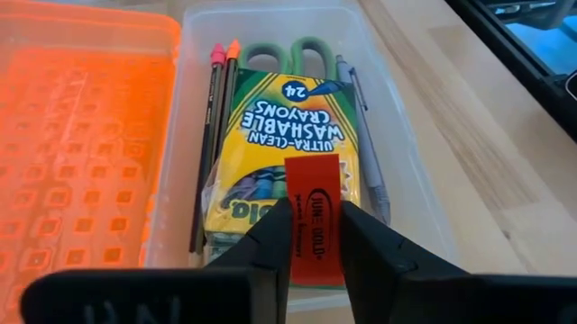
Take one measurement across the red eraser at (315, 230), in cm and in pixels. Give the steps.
True size ~ 4.8 cm
Edge pixels: (311, 155), (318, 284)
Size in the image = sqrt((318 - 311)**2 + (284 - 155)**2) = 129 px
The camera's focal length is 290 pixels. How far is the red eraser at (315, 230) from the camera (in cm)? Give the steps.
Depth = focal length * true size / size in the image = 290 * 4.8 / 129 = 10.8 cm
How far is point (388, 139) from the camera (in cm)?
19.1
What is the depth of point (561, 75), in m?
0.230
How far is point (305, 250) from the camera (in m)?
0.105
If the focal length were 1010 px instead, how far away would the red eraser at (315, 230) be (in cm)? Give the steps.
Depth = focal length * true size / size in the image = 1010 * 4.8 / 129 = 37.6 cm
